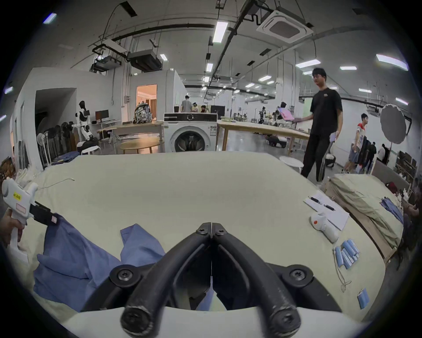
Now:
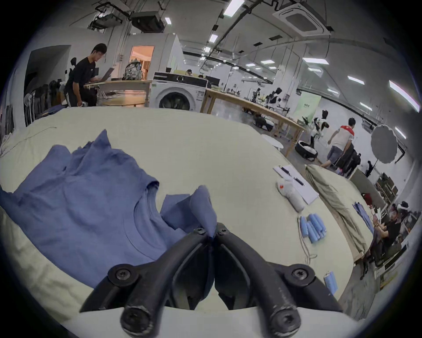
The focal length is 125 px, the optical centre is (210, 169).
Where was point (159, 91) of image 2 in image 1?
[172, 133]
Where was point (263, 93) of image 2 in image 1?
[268, 110]
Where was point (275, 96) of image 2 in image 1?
[281, 111]
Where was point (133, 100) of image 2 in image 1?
[147, 141]
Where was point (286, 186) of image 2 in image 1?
[320, 221]
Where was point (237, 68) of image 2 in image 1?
[238, 91]
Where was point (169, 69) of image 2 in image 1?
[177, 108]
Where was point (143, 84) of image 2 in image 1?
[155, 127]
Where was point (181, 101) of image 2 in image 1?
[195, 138]
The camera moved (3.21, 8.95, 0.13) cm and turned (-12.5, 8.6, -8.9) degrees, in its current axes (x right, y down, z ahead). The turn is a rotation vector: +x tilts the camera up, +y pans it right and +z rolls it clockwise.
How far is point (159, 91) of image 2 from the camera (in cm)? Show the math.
Match in image 1: (172, 133)
Lens distortion: too large to triangulate
Depth ≈ 109.5 cm
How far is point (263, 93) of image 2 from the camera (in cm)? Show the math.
Match in image 1: (268, 110)
Lens distortion: too large to triangulate
Depth ≈ 566.0 cm
